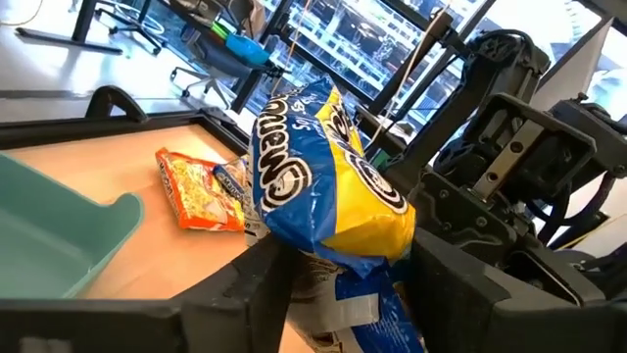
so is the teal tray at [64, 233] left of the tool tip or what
yes

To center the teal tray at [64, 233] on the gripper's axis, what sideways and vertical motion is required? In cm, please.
Shift 23.2 cm left and 8.4 cm down.

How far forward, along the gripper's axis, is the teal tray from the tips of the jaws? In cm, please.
14.6 cm more.

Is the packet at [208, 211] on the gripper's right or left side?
Left, no doubt.

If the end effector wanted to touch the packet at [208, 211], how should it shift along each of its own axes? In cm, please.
It's 14.4 cm left, 11.4 cm down and 25.7 cm forward in the gripper's frame.

